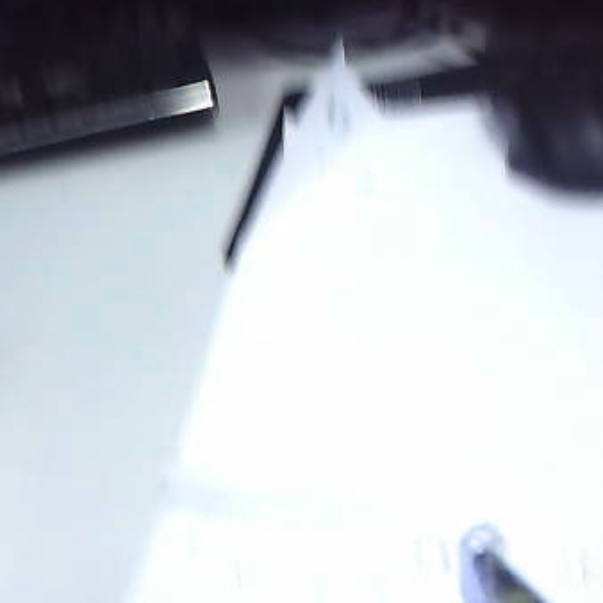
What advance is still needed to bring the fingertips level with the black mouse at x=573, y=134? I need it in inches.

11.9 in

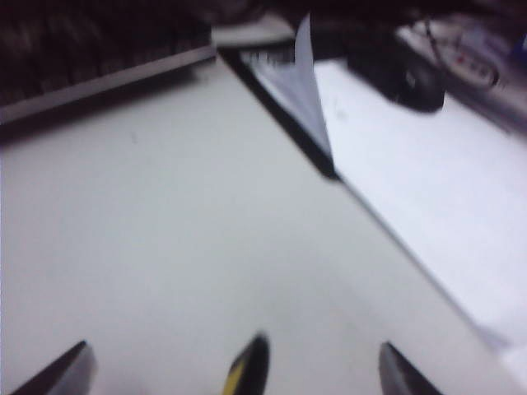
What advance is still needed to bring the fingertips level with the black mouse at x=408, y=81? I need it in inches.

12.2 in

